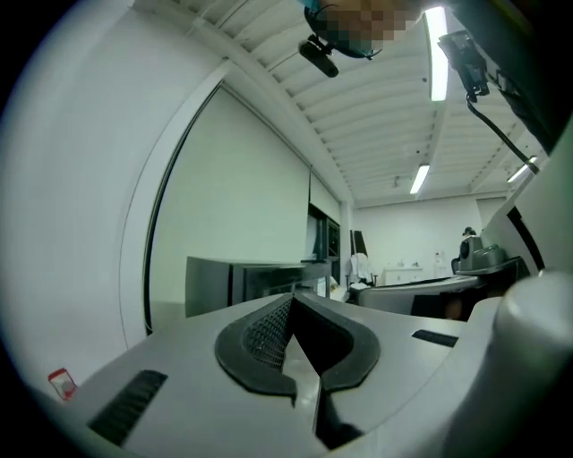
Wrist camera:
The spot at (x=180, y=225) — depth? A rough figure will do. Its depth is about 71 cm.
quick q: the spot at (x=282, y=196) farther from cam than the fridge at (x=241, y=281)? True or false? True
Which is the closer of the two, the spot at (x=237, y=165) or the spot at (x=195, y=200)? The spot at (x=195, y=200) sits closer.
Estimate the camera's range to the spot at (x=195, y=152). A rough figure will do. Around 79 cm.
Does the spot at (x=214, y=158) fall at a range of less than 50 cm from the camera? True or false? False
